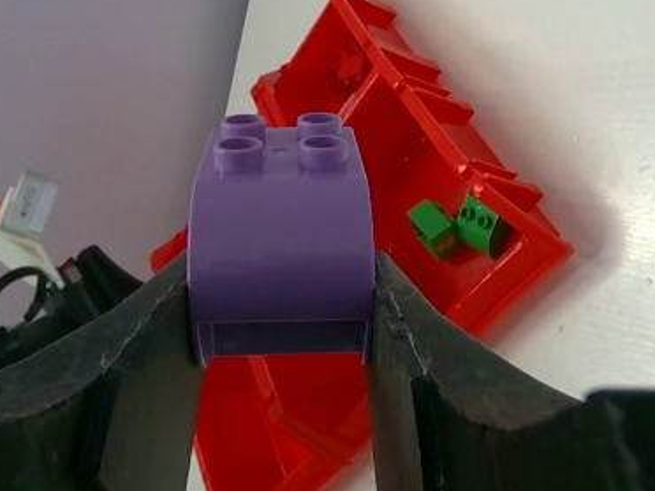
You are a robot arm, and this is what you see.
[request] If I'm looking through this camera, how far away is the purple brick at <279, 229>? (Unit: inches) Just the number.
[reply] 4.9
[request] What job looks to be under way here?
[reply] Picking or sorting toy bricks
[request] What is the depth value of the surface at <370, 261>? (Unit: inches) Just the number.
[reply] 4.9
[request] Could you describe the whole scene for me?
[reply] A purple toy brick with four studs on top is held between two dark gripper fingers. Below it is a red plastic tray divided into compartments, with two green bricks in one of them and a small red piece in another. The tray rests on a pale surface, and some black and white hardware shows at the left edge.
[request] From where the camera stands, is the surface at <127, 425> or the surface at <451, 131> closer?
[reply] surface at <127, 425>
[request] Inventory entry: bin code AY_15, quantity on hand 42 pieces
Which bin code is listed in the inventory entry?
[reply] The bin code listed is AY_15.
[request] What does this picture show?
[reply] A gripper holds a purple toy brick above a red compartmented tray that has green bricks in it.
